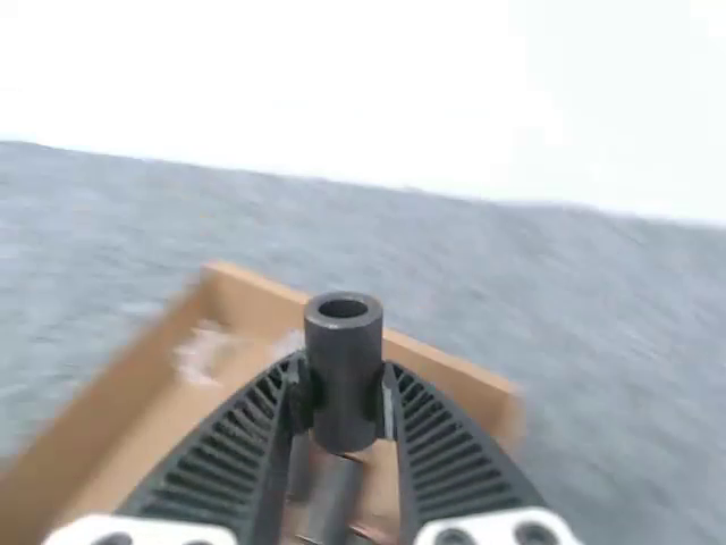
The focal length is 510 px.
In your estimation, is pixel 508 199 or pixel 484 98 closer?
pixel 484 98

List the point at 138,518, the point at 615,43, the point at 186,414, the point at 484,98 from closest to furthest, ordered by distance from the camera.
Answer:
the point at 138,518, the point at 186,414, the point at 615,43, the point at 484,98

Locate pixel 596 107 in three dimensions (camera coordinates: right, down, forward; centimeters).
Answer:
(13.9, -10.5, 32.4)

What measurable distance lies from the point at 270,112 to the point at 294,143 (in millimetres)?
27

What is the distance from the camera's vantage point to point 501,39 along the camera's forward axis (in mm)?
303

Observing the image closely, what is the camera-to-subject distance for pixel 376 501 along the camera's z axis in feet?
0.694

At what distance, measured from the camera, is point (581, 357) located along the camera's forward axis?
27.5 centimetres

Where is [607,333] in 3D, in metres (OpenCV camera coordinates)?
(0.131, 0.034, 0.289)

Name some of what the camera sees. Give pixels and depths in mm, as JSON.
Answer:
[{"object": "dark grey cylindrical sleeve", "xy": [343, 342], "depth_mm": 103}]

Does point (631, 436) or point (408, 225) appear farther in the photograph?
point (408, 225)

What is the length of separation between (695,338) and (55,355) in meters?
0.342

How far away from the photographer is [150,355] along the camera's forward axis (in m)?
0.233

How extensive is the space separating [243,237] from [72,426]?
15.6 cm

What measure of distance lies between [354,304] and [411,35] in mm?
249

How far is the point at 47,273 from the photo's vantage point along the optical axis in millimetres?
299

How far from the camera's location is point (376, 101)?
343 mm

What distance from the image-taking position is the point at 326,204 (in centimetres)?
36.2

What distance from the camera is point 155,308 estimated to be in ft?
0.923
